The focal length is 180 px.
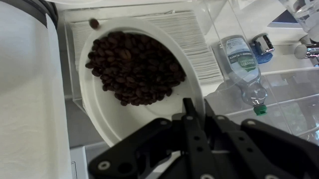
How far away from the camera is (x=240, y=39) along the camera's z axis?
515 mm

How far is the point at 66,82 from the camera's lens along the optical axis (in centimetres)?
28.6

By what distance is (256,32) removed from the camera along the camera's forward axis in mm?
527

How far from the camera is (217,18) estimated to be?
16.22 inches

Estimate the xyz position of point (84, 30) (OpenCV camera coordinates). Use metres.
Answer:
(-0.135, -0.106, 0.322)

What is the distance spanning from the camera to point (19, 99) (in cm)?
19.1

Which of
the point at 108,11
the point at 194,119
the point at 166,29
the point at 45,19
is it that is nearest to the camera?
the point at 194,119

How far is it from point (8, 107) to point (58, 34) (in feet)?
0.55

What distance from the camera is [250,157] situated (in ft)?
0.27

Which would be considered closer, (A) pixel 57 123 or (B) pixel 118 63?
(B) pixel 118 63

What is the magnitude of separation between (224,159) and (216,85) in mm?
257

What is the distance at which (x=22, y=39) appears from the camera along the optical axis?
0.22 m

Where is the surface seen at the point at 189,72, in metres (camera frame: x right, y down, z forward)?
(0.021, -0.014, 0.139)

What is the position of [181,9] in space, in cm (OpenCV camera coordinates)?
(4.1, -15.9, 35.9)

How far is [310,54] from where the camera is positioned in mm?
604

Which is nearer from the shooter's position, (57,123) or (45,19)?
(57,123)

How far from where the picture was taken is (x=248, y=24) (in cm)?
47.8

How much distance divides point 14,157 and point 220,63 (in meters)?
0.47

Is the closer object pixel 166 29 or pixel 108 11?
pixel 108 11

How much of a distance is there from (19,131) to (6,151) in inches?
0.80

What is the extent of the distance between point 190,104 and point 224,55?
1.300 ft

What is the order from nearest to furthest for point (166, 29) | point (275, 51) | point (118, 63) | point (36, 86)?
point (118, 63) < point (36, 86) < point (166, 29) < point (275, 51)

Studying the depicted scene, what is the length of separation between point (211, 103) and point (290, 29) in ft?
1.16
